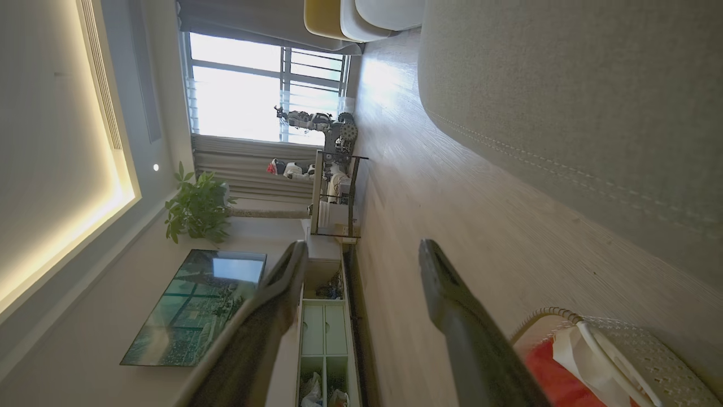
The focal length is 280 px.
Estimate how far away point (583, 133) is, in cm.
20.0
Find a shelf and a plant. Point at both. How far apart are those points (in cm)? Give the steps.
Shelf: at (333, 187), depth ≈ 310.3 cm
Plant: at (195, 208), depth ≈ 308.1 cm
Gap across the image ≈ 153.7 cm
Depth gap = 310.3 − 308.1 = 2.2 cm
Total distance = √(gap across the image² + depth gap²) = √(153.7² + 2.2²) = 153.7 cm
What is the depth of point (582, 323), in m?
0.353
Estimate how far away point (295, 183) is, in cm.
381.5
